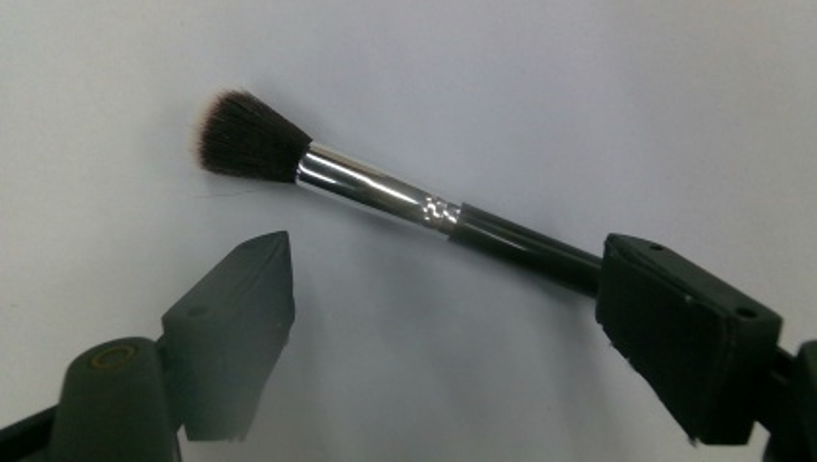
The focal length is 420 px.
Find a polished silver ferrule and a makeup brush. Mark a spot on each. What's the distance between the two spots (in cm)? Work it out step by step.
Polished silver ferrule: pixel (330, 172), depth ≈ 11.5 cm
Makeup brush: pixel (253, 145), depth ≈ 11.1 cm
Gap in the image plane ≈ 2.1 cm
Depth gap = 11.5 − 11.1 = 0.4 cm
Total distance = √(gap in the image plane² + depth gap²) = √(2.1² + 0.4²) = 2.1 cm
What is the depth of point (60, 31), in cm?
12.7
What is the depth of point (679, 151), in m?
0.12
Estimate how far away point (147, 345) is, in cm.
6.3
